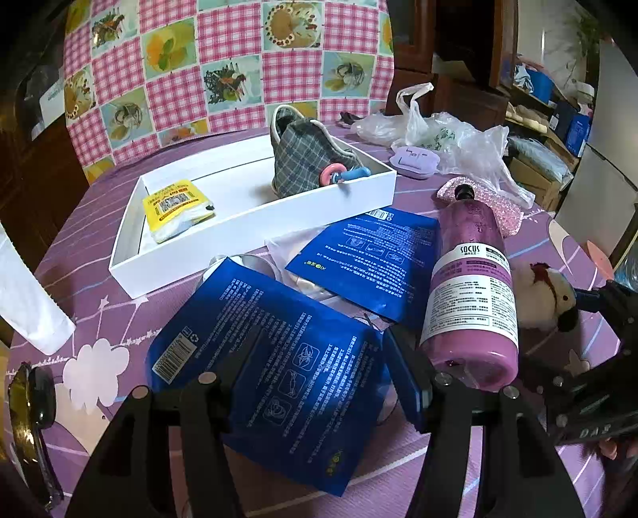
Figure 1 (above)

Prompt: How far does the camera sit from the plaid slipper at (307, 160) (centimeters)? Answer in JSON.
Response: {"value_cm": 17.1}

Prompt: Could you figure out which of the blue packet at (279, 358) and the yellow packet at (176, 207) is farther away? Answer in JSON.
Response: {"value": "yellow packet"}

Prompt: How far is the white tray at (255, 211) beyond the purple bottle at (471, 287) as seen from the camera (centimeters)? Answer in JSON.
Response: {"value_cm": 6.8}

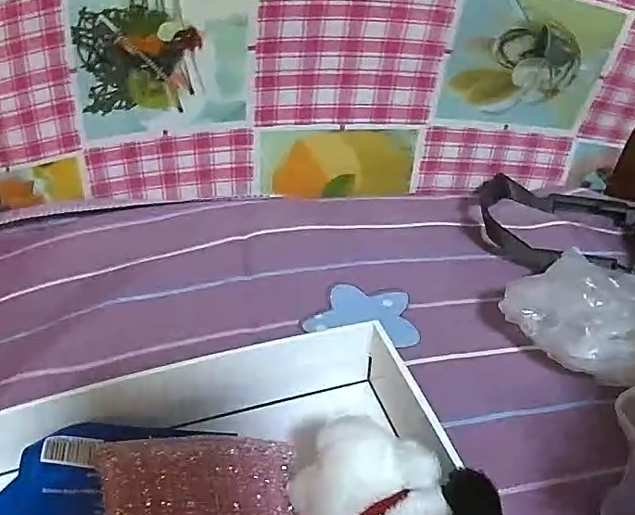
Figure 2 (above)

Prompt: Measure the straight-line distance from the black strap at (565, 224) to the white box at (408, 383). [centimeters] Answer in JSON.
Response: {"value_cm": 24.0}

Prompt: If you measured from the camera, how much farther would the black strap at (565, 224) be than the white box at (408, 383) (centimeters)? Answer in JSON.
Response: {"value_cm": 17.2}

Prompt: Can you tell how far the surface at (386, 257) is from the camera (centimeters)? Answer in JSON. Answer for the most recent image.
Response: {"value_cm": 36.5}

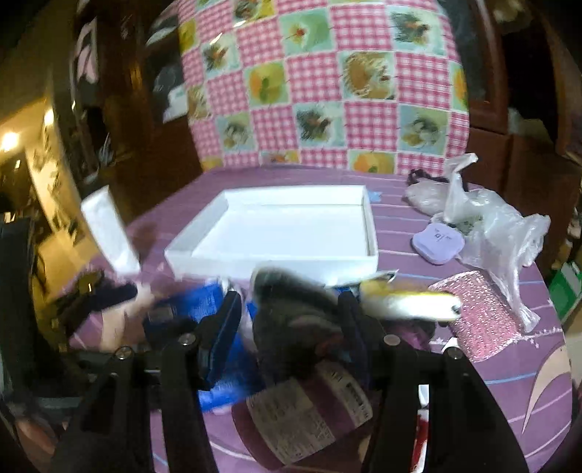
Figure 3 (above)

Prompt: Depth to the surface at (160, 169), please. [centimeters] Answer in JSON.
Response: {"value_cm": 81.9}

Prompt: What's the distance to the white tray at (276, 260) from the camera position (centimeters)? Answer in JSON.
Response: {"value_cm": 23.4}

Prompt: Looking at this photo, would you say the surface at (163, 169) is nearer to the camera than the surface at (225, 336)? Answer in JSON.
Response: {"value": false}

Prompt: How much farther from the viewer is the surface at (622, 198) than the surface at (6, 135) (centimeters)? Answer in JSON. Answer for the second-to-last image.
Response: {"value_cm": 10.3}

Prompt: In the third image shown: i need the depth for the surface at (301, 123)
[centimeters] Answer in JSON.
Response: {"value_cm": 51.0}

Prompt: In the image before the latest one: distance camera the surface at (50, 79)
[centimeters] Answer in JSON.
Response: {"value_cm": 34.7}

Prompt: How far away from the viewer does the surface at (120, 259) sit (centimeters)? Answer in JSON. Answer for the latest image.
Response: {"value_cm": 29.3}

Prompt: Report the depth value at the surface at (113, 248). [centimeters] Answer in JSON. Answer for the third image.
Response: {"value_cm": 28.1}

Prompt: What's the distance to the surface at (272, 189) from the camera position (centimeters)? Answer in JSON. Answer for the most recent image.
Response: {"value_cm": 40.3}

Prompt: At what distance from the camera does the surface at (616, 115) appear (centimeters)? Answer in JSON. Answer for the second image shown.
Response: {"value_cm": 40.7}

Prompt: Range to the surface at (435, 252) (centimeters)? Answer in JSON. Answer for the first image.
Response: {"value_cm": 19.4}

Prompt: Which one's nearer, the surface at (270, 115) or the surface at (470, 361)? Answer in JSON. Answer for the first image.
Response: {"value": "surface at (470, 361)"}

